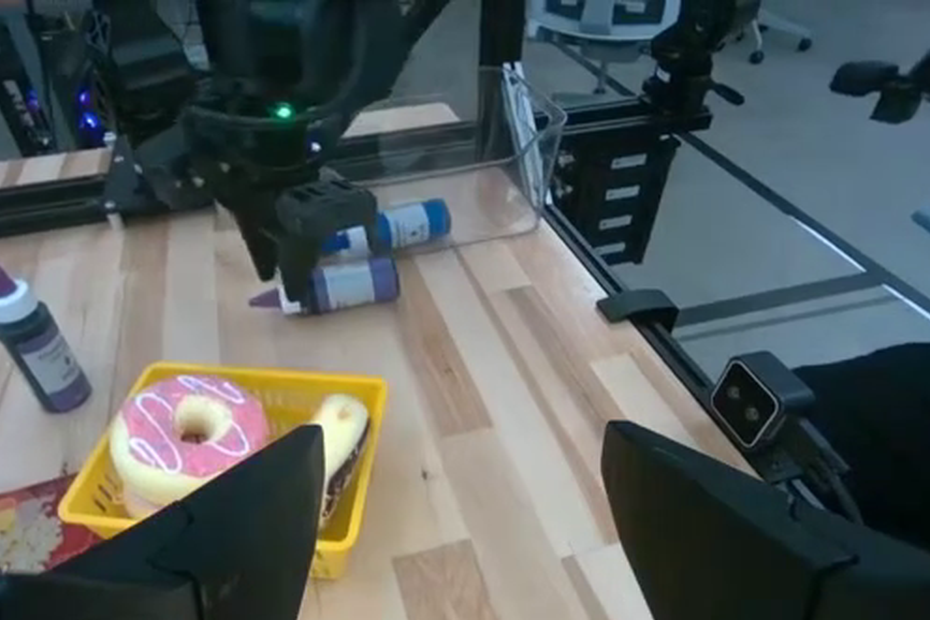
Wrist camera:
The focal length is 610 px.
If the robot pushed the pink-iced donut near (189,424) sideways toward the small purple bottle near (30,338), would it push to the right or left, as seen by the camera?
left
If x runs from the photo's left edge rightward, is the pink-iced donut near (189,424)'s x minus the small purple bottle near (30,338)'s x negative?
no
